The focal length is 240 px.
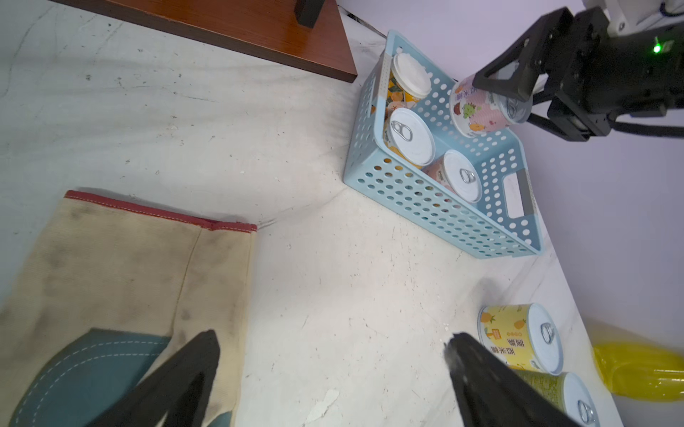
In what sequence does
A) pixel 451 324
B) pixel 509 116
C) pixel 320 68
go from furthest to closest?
1. pixel 320 68
2. pixel 451 324
3. pixel 509 116

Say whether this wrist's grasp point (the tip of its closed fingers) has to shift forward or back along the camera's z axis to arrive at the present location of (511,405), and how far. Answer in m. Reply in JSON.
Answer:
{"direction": "back", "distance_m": 0.028}

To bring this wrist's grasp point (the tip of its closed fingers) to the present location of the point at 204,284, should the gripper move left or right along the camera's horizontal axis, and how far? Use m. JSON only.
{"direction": "left", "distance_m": 0.099}

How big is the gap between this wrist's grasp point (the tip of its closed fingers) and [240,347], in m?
0.118

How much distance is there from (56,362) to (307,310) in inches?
6.26

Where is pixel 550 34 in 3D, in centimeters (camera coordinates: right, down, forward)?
(19.3, -14.9, 21.6)

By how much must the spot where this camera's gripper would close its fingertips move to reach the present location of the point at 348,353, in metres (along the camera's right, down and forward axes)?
(0.012, 0.078, 0.136)

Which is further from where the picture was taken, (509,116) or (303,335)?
(509,116)

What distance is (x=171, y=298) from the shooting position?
169 mm

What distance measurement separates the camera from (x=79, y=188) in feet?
0.571

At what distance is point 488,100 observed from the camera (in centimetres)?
27.5

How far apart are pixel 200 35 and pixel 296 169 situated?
0.558 feet

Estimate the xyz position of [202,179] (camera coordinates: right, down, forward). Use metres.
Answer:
(-0.121, -0.026, 0.219)

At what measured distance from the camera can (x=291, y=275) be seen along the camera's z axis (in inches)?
9.02

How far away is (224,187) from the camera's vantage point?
0.741 ft

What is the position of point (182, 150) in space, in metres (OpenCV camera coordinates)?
(-0.140, -0.051, 0.219)

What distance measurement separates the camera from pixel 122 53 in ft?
0.723

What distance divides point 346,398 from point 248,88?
316 millimetres

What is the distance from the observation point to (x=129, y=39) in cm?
22.9

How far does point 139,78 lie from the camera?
221 millimetres

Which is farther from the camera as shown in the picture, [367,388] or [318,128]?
[318,128]

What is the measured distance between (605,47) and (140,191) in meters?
0.405

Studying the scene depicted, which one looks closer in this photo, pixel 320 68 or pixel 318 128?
pixel 318 128

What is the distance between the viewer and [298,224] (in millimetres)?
250

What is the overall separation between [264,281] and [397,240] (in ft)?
0.577

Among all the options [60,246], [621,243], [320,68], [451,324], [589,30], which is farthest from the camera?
[621,243]

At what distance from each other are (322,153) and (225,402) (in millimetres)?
240
